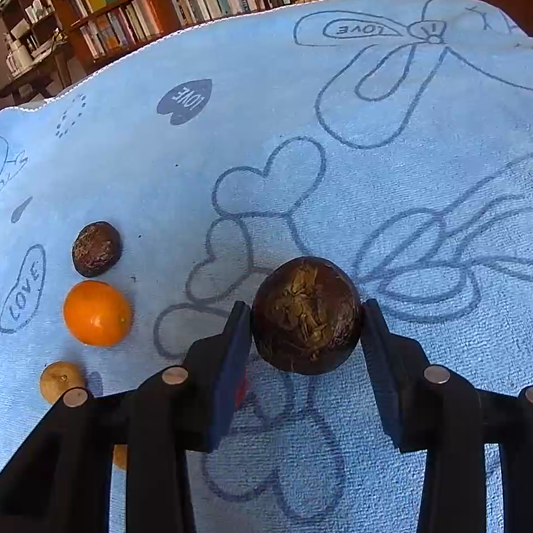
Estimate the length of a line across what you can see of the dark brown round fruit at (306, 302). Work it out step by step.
Physical span ≈ 4.2 cm
Opposite edges: (306, 256), (306, 375)
Apparent span = 375 - 256 = 119 px
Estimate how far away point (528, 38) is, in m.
0.259
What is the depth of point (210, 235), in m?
0.199
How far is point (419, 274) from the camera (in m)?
0.156
